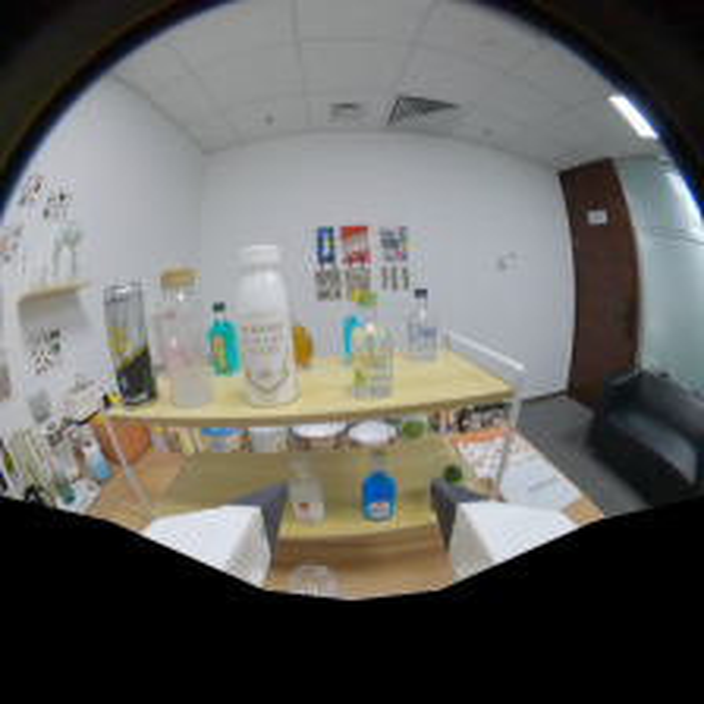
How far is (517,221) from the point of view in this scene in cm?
193.9

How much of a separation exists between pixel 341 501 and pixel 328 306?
1781mm

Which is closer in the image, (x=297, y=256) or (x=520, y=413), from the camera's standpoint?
(x=297, y=256)

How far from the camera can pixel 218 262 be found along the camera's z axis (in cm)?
188.1

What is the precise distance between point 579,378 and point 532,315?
980mm

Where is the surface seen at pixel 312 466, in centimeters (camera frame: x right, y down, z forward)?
(-6.4, 18.4, 41.8)

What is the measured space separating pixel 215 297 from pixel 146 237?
2.810ft

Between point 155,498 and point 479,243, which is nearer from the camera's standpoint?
point 155,498

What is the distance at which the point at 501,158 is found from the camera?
178.1 centimetres

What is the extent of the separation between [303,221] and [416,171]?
1.009 meters

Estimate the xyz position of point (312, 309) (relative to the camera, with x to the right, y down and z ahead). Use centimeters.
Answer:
(-29.4, -33.1, 201.7)

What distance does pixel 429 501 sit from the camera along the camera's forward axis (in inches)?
12.47

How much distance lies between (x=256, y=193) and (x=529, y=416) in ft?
9.984

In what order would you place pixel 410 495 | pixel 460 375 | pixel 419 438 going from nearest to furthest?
1. pixel 460 375
2. pixel 410 495
3. pixel 419 438

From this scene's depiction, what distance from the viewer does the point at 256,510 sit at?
8.9 centimetres

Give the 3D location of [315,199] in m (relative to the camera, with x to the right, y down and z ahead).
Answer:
(-0.275, -1.169, 1.832)

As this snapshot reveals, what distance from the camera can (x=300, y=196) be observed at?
1.818 meters

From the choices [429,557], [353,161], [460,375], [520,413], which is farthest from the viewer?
[520,413]

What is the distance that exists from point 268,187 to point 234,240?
503mm

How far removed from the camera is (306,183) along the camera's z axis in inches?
70.74

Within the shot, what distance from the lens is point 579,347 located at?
2.147 m

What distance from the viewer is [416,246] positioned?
196.0 centimetres

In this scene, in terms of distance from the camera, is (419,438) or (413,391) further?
(419,438)
